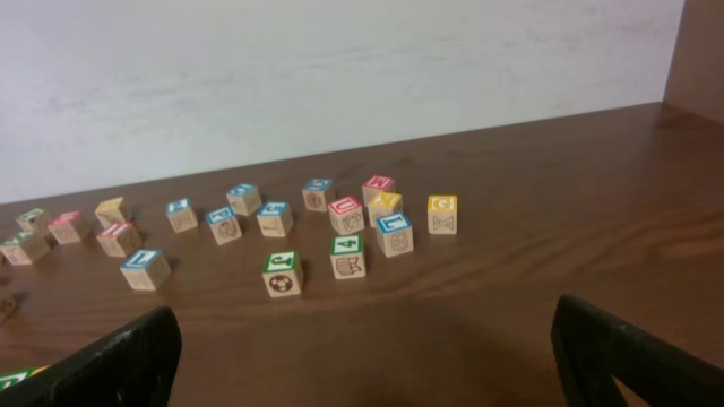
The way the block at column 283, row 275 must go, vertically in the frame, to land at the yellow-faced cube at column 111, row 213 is up.
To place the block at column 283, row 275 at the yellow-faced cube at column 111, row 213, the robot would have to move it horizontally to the left in the image.
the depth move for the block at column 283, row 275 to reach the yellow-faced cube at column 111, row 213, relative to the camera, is farther
